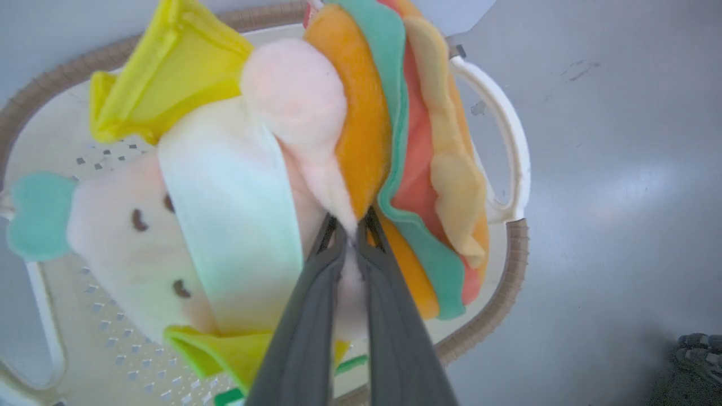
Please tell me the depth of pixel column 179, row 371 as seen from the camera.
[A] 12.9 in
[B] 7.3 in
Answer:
B
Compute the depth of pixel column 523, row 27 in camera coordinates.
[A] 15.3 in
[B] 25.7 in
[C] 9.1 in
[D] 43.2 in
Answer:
A
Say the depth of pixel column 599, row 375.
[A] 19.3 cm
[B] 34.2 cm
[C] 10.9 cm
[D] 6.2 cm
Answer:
B
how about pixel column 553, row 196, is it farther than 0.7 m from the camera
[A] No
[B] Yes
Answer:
A
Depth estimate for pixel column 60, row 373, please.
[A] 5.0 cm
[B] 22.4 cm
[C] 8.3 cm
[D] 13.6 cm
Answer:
D
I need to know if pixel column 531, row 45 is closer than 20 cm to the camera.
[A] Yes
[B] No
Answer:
B
